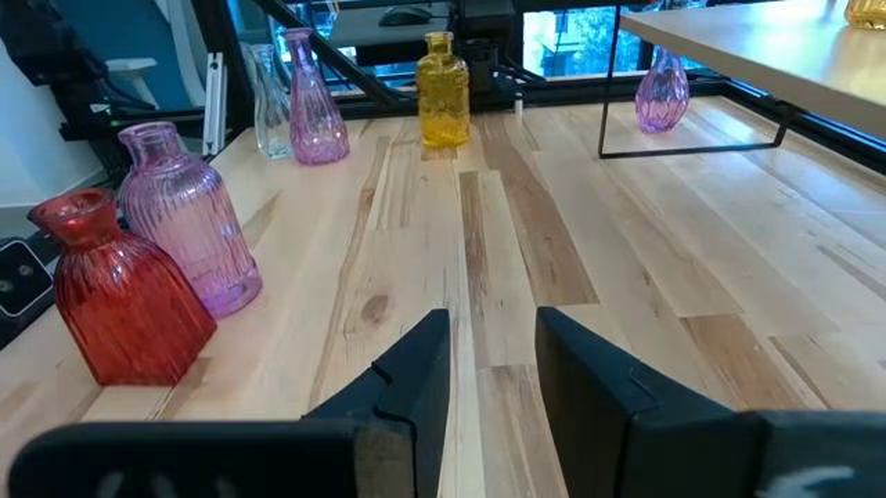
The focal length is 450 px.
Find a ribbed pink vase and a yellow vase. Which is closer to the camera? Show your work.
Ribbed pink vase: pixel (176, 206), depth ≈ 27.4 cm
Yellow vase: pixel (440, 71), depth ≈ 52.1 cm
Comparison: 27.4 < 52.1
Answer: ribbed pink vase
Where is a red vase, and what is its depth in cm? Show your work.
Position in the image: (140, 323)
Edges: (69, 192), (173, 383)
Span in the image = √((173 − 69)² + (383 − 192)²) = 217 px
True span ≈ 11.9 cm
Distance = focal length × true span / span in the image = 450 × 11.9 / 217 = 24.7 cm
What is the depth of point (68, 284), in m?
0.238
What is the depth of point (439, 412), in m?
0.082
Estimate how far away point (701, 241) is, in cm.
35.8
